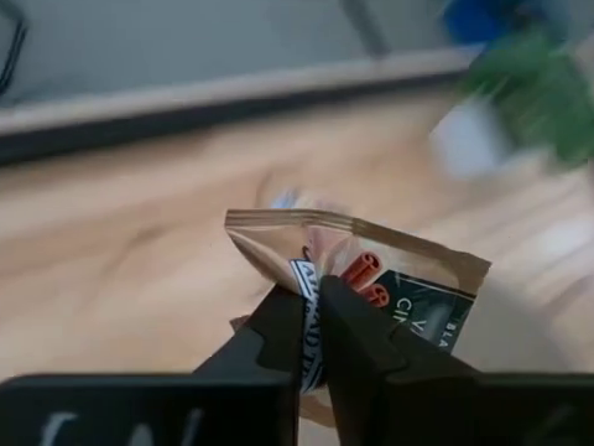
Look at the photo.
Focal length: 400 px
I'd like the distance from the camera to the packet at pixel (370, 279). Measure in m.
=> around 0.109 meters
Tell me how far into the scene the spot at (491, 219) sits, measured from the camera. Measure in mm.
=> around 410 millimeters
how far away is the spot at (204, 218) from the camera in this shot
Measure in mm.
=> around 285 millimeters
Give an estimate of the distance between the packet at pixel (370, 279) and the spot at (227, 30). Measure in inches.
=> around 59.0 inches
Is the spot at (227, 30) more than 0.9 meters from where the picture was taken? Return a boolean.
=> true
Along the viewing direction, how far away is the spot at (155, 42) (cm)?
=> around 126.9 centimeters
